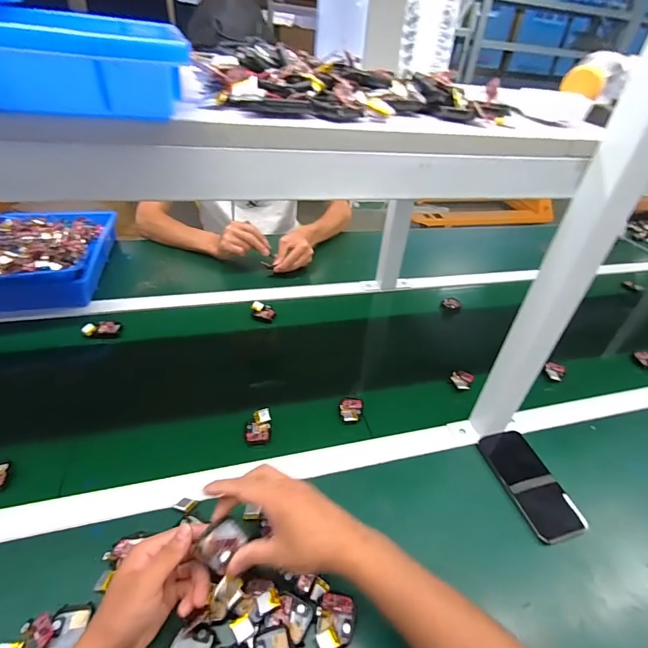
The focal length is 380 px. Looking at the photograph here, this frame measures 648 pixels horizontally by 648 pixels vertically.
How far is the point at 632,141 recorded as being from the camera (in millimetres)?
330

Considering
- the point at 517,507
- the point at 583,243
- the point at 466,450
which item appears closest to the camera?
the point at 583,243

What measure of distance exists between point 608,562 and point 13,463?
0.743 meters

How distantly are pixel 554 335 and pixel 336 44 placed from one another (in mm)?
455

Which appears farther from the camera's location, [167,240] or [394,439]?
[167,240]

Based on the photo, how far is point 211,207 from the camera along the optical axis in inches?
41.93

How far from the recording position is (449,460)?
543mm

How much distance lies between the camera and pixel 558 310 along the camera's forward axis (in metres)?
0.441

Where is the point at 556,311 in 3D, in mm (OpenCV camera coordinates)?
(276, -14, 442)

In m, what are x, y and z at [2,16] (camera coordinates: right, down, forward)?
(-0.316, -0.303, 0.412)

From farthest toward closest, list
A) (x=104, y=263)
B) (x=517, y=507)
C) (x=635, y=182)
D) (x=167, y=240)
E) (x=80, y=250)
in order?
(x=167, y=240), (x=104, y=263), (x=80, y=250), (x=517, y=507), (x=635, y=182)

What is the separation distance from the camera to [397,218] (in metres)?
0.797

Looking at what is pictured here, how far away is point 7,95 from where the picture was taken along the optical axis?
236mm

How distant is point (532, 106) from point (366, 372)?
778mm

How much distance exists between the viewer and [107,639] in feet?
1.030

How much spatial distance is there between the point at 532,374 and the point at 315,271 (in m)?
0.717

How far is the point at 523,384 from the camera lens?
50.5cm

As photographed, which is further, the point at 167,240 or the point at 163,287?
the point at 167,240

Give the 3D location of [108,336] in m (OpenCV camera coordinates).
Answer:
(-0.385, 0.025, 0.709)

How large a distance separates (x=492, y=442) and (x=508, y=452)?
2.6 centimetres

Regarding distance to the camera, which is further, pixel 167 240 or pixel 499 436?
pixel 167 240

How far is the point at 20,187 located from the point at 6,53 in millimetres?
118

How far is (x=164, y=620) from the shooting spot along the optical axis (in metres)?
0.363
